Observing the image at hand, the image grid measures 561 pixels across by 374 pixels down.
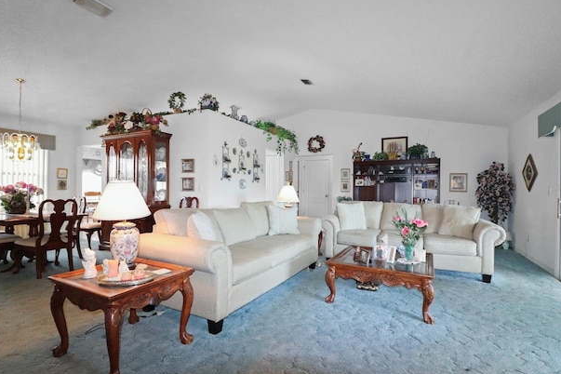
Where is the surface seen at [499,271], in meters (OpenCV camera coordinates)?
(2.99, 1.15, 3.89)

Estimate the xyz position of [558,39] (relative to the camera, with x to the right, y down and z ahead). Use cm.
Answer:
(246, -130, 251)

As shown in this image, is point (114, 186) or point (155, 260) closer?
point (114, 186)

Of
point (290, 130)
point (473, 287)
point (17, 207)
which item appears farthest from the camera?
point (290, 130)

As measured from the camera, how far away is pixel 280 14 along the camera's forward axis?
2.79m

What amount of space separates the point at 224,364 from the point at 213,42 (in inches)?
129

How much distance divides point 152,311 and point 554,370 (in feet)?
9.84

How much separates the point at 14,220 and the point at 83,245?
187 cm

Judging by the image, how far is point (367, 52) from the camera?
3.38 metres

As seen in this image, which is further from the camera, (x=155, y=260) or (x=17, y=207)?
(x=17, y=207)

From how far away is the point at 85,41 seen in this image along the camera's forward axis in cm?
326

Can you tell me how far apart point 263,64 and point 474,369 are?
13.0ft

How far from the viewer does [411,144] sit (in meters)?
6.61

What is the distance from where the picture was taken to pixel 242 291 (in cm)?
248

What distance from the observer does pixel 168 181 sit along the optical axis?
5059mm

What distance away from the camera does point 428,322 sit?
7.87 feet

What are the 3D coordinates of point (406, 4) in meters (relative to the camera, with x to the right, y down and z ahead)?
(1.04, -1.51, 2.37)

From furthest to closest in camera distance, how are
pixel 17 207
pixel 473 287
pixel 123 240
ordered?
pixel 17 207 > pixel 473 287 > pixel 123 240

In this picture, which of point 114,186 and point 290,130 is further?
point 290,130

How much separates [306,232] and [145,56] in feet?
10.1

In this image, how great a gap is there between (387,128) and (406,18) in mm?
4454

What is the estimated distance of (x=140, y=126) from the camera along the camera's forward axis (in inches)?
195

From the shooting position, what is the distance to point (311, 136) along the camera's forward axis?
753 centimetres
